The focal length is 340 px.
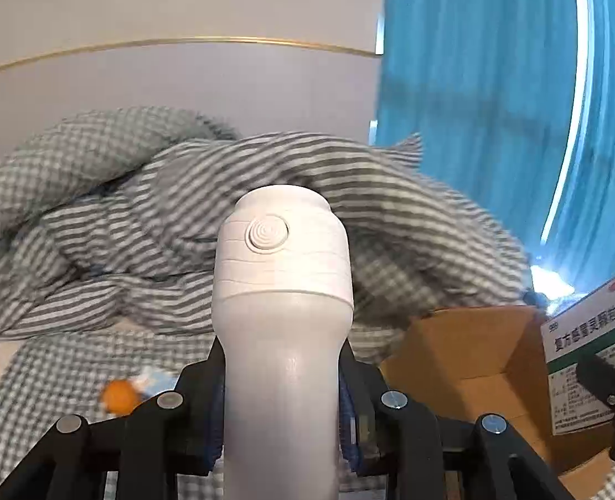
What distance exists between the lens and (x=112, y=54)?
101.8 cm

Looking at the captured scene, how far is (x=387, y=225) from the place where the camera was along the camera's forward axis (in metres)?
0.48

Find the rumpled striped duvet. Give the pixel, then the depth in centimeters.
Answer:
[160, 225], 51.4 centimeters

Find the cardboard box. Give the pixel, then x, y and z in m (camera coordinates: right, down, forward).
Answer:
(475, 358), at (0.278, 0.176, 0.494)

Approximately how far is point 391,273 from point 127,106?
1200 mm

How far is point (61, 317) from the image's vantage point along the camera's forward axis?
0.49 metres

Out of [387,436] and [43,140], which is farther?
[43,140]

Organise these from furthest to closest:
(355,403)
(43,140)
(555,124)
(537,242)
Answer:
(537,242), (555,124), (43,140), (355,403)

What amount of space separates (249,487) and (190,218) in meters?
0.47

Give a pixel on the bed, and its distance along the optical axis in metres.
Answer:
(82, 369), 0.456 metres

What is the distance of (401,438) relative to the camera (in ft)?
0.22

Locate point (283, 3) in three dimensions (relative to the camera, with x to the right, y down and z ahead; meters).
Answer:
(-0.074, -0.969, 1.086)

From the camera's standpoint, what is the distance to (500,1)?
1.25m

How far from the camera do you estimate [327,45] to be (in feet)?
3.96

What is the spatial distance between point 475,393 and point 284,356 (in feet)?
1.77

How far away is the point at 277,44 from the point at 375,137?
0.61m

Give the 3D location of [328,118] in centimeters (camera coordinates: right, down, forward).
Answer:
(9.4, -54.5, 135.1)

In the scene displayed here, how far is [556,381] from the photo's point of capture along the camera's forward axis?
0.40m

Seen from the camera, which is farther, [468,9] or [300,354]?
[468,9]

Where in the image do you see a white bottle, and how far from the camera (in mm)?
[284, 341], 86 mm

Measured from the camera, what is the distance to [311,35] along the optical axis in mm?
1174
